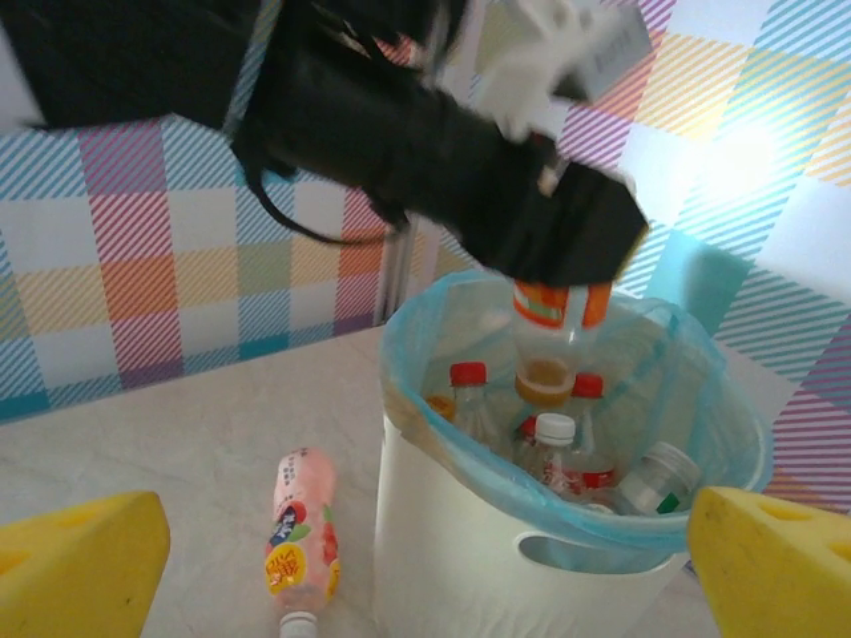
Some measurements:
Question: Suppose the pink bottle seen at column 302, row 564 and the red cap seen at column 471, row 372 trade spots. Would the pink bottle seen at column 302, row 564 then be the one farther left in the image?
Answer: no

Question: Compared with the red cap seen at column 471, row 372, which side edge of the frame is the pink bottle seen at column 302, row 564 farther from, right or left?
Answer: right

